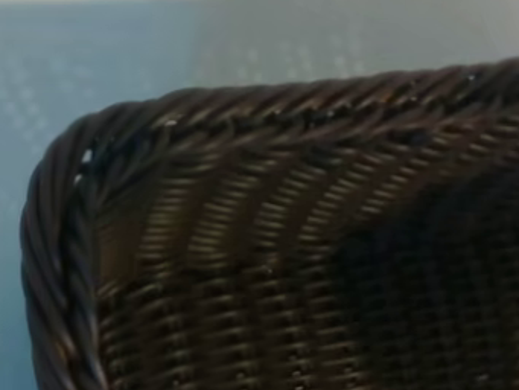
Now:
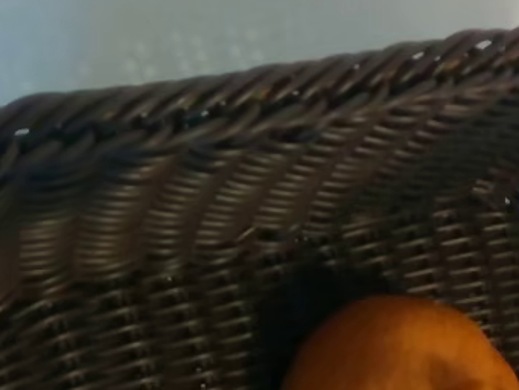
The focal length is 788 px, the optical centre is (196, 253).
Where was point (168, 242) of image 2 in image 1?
[273, 235]
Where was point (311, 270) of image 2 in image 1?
[402, 270]
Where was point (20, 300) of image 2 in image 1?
[135, 282]
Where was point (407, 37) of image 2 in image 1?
[500, 54]
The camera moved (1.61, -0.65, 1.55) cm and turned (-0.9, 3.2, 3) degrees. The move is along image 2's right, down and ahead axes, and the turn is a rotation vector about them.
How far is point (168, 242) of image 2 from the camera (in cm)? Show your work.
Same point in image 1: (273, 235)
Lens distortion: small
Corrected for the turn = (273, 235) rotated by (0.9, -3.2, -3) degrees = (227, 220)
Shift in x = 227 - 168 = 59 px
Pixels from centre = 227 - 196 = 31 px
Depth = (focal length * move right - pixels from centre * move ahead) / shift = (788 * 1.61 - 31 * 1.55) / 59 = (1268.68 - 48.05) / 59 = 1220.63 / 59 = 20.7 cm
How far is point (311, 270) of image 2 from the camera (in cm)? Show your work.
Same point in image 1: (402, 270)
Lens distortion: small
Corrected for the turn = (402, 270) rotated by (0.9, -3.2, -3) degrees = (356, 248)
Shift in x = 356 - 311 = 45 px
Pixels from centre = 356 - 196 = 160 px
Depth = (focal length * move right - pixels from centre * move ahead) / shift = (788 * 1.61 - 160 * 1.55) / 45 = (1268.68 - 248) / 45 = 1020.68 / 45 = 22.7 cm
